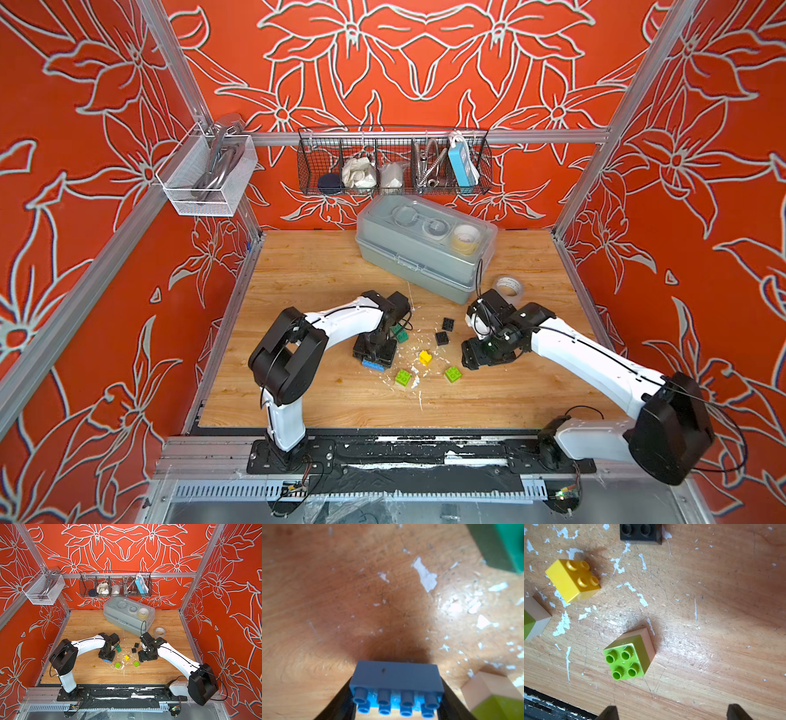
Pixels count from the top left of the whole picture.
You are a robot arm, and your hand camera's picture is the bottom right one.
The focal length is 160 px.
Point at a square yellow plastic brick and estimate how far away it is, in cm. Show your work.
Pixel: (573, 579)
Edges: (557, 589), (589, 567)
Span in the image = sqrt((589 - 557)^2 + (589 - 567)^2) = 39 px
True span: about 3.6 cm
Distance from the camera = focal length * true span / span in the image = 160 * 3.6 / 39 = 14.8 cm
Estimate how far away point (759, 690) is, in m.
0.171
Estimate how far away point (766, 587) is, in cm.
14.3
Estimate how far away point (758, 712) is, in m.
0.179
